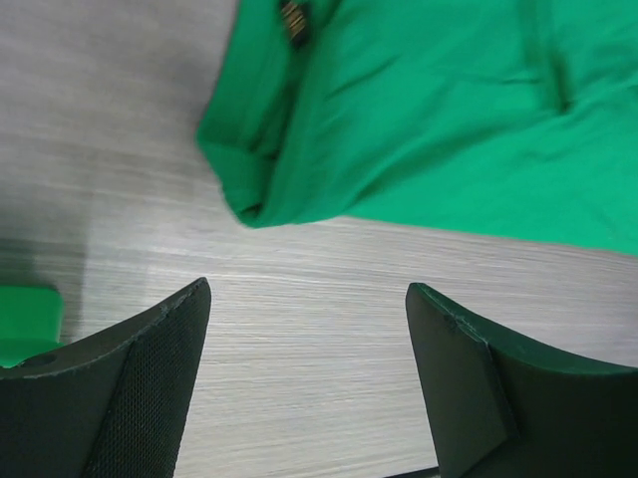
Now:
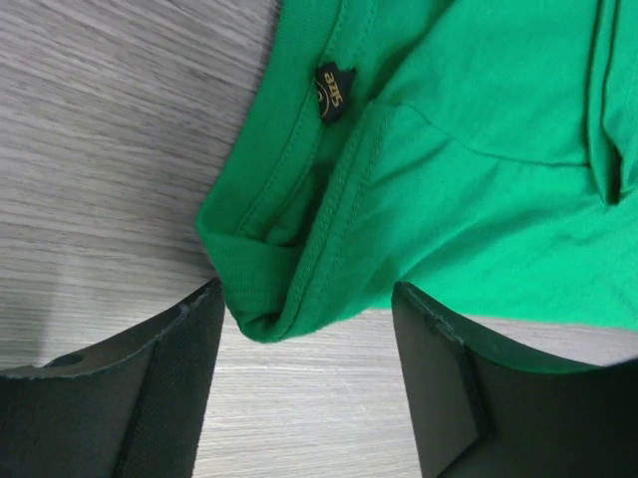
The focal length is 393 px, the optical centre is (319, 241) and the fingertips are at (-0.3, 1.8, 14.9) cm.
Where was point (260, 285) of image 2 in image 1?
[248, 183]
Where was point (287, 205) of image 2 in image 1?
[267, 124]
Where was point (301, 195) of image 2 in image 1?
[278, 114]
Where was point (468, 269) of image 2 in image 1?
[435, 181]
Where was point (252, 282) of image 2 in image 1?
[242, 182]
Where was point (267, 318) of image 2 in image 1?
[254, 209]
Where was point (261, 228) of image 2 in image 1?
[248, 143]
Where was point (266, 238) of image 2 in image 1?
[253, 150]
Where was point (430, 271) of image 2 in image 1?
[398, 179]
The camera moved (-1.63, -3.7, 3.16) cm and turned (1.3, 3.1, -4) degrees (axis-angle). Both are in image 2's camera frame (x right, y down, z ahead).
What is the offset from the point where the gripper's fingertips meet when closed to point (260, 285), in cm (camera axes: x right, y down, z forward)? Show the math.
In image 1: (248, 183)
Lens distortion: small
Corrected for the turn = (248, 183) rotated by (-1.3, -3.1, 4) degrees = (230, 186)
Shift in y = 186 - 285 = -99 px
Pixels from centre = 186 - 241 = -55 px
Depth = (focal length * move down - pixels from centre * move ahead) / shift = (393 * (-3.7) - (-55) * 3.16) / (-99) = (-1454.1 - (-173.8)) / (-99) = -1280.3 / (-99) = 12.9 cm
Right of the camera = (x - centre x) * depth / focal length = (260 - 319) * 12.9 / 393 = -1.9 cm
Down from the camera = (y - centre y) * depth / focal length = (285 - 241) * 12.9 / 393 = 1.4 cm
From the fingertips = (right, down, depth) - fingertips = (-1.9, 1.4, 12.9) - (-0.3, 1.8, 14.9) = (-1.6, -0.4, -2.0) cm
Between the fingers? maybe
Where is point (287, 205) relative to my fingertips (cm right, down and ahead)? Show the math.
In image 1: (267, 124)
Lens distortion: small
Corrected for the turn = (267, 124) rotated by (-1.3, -3.1, 4) degrees = (254, 129)
Shift in y = 129 - 205 = -76 px
Pixels from centre = 129 - 241 = -112 px
Depth = (focal length * move down - pixels from centre * move ahead) / shift = (393 * (-3.7) - (-112) * 3.16) / (-76) = (-1454.1 - (-353.92)) / (-76) = -1100.18 / (-76) = 14.5 cm
Right of the camera = (x - centre x) * depth / focal length = (287 - 319) * 14.5 / 393 = -1.2 cm
Down from the camera = (y - centre y) * depth / focal length = (205 - 241) * 14.5 / 393 = -1.3 cm
From the fingertips = (right, down, depth) - fingertips = (-1.2, -1.3, 14.5) - (-0.3, 1.8, 14.9) = (-0.9, -3.1, -0.4) cm
Between the fingers? no
